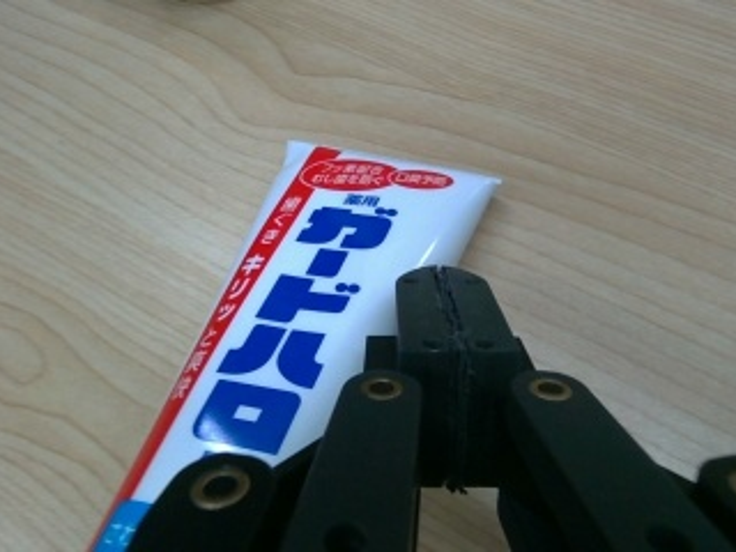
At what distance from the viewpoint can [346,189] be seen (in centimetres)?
13.6

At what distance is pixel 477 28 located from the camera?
16.5 centimetres

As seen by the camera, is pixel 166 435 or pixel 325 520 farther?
pixel 166 435

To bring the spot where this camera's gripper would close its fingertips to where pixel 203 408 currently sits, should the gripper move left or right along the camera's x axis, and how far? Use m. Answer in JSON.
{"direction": "left", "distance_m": 0.051}

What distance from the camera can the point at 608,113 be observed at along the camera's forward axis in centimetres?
14.4

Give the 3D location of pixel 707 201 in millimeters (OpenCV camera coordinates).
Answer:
(91, -20, 129)

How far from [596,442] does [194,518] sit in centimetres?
4.5

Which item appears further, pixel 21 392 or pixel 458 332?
pixel 21 392

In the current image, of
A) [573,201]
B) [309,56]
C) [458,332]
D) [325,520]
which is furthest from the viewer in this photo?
[309,56]

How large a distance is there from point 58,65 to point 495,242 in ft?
0.56

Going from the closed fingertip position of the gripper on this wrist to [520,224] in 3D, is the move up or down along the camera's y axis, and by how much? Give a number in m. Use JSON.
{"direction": "up", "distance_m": 0.020}

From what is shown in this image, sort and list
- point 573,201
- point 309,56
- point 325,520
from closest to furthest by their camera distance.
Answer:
1. point 325,520
2. point 573,201
3. point 309,56

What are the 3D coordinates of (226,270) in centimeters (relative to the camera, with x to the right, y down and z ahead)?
(-3.9, -0.2, 14.1)

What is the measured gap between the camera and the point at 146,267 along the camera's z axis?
0.477ft

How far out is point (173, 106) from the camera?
0.17 meters

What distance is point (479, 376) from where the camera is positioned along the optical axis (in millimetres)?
75

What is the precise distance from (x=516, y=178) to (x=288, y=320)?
0.07 metres

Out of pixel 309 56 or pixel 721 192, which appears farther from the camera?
pixel 309 56

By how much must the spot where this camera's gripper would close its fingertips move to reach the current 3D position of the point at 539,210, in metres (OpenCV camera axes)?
(0.032, -0.024, 0.023)

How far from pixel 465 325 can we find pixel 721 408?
7.3cm

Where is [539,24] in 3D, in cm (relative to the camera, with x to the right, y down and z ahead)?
(5.7, -8.4, 16.3)

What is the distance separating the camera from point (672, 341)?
11.6 cm

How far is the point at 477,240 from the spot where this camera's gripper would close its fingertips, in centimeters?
3.1

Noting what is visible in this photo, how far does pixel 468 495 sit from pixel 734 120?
0.13 m

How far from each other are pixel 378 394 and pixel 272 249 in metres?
0.07

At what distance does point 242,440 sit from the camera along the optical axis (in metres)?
0.10

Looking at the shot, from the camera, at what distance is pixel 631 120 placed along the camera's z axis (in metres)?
0.14
